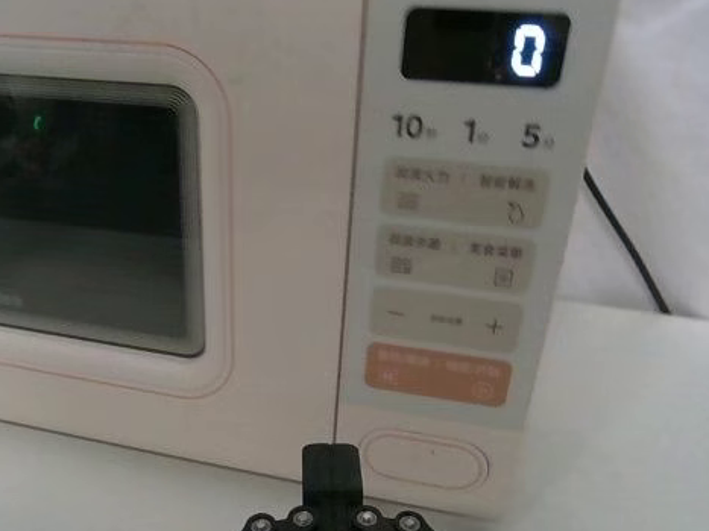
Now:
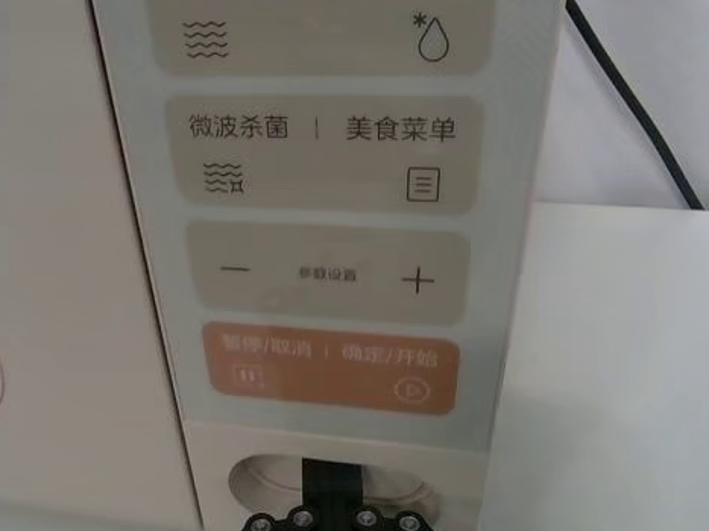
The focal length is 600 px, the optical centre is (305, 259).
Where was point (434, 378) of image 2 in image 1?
[496, 383]
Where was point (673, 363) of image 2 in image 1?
[640, 418]
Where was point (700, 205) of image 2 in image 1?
[667, 309]
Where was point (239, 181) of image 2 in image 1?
[408, 268]
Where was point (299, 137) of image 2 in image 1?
[444, 250]
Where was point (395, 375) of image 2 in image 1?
[474, 380]
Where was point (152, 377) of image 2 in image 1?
[328, 374]
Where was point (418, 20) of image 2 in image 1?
[510, 204]
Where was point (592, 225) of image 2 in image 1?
[586, 319]
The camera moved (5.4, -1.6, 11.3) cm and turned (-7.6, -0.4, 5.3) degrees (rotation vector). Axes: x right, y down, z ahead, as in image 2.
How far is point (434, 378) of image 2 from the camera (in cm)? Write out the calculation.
In image 1: (496, 383)
Lens distortion: small
Without the rotation = (496, 383) rotated by (7.6, 0.4, -5.3) degrees = (504, 284)
Shift in y = 284 - 378 = -94 px
Pixels from centre = 284 - 259 = 25 px
Depth = (focal length × move down - pixels from centre × move ahead) / shift = (600 × (-1.6) - 25 × 11.3) / (-94) = (-960 - 282.5) / (-94) = -1242.5 / (-94) = 13.2 cm
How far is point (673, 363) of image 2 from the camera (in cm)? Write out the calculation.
In image 1: (640, 418)
Lens distortion: small
Without the rotation = (640, 418) rotated by (7.6, 0.4, -5.3) degrees = (647, 305)
Shift in y = 305 - 363 = -58 px
Pixels from centre = 305 - 259 = 46 px
Depth = (focal length × move down - pixels from centre × move ahead) / shift = (600 × (-1.6) - 46 × 11.3) / (-58) = (-960 - 519.8) / (-58) = -1479.8 / (-58) = 25.5 cm
